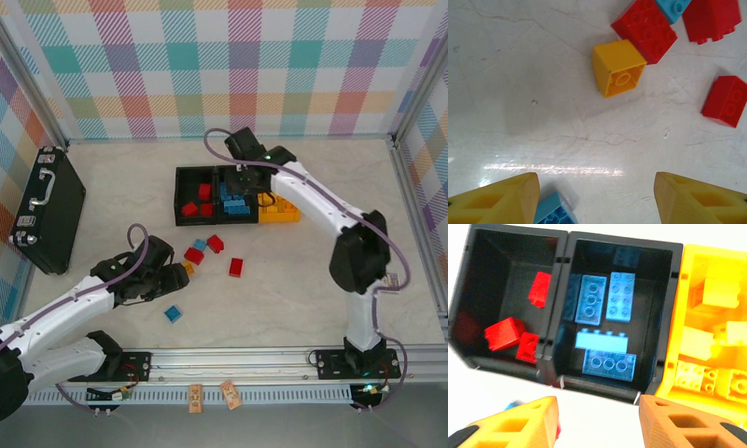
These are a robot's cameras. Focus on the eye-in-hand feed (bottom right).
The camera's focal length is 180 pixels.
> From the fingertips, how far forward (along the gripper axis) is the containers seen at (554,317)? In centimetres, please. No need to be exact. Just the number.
11
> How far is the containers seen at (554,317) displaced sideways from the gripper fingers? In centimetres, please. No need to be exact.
4 to the left
